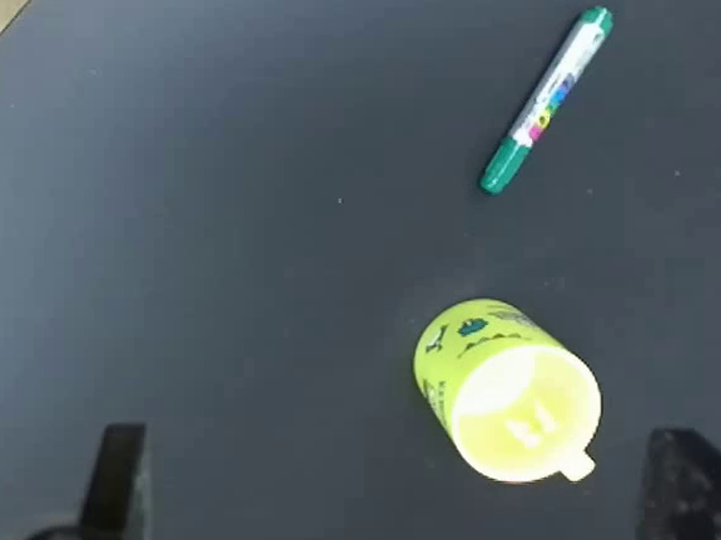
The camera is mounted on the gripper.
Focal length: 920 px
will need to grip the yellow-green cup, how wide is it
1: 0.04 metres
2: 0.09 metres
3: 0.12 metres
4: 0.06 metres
2

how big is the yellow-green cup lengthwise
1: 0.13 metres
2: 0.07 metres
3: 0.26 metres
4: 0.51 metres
1

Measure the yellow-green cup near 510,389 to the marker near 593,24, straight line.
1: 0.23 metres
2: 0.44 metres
1

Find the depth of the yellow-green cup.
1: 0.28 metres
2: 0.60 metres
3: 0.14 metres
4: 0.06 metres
2

